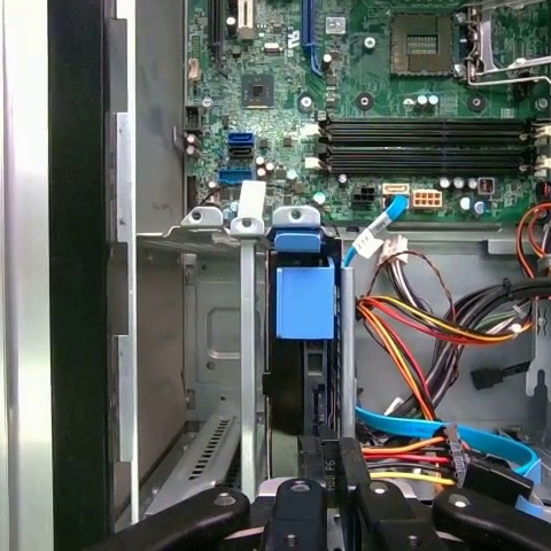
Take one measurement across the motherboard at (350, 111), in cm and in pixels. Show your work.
Physical span ≈ 24.3 cm
Edge pixels: (186, 111), (549, 111)
Span in the image = 549 − 186 = 363 px
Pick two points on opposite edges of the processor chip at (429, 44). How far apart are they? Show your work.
Physical span ≈ 4.1 cm
Edge pixels: (392, 44), (452, 44)
Span in the image = 452 − 392 = 60 px
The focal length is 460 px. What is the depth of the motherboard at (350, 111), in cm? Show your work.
Distance = focal length × physical span / span in the image = 460 × 24.3 / 363 = 30.8 cm
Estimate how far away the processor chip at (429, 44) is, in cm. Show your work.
Distance = focal length × physical span / span in the image = 460 × 4.1 / 60 = 31.4 cm
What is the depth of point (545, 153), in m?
0.292
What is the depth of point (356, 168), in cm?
29.9
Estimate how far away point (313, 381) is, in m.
0.172
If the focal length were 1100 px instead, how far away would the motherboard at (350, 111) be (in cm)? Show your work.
Distance = focal length × physical span / span in the image = 1100 × 24.3 / 363 = 73.6 cm
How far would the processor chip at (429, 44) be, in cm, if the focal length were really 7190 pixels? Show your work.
Distance = focal length × physical span / span in the image = 7190 × 4.1 / 60 = 491.3 cm
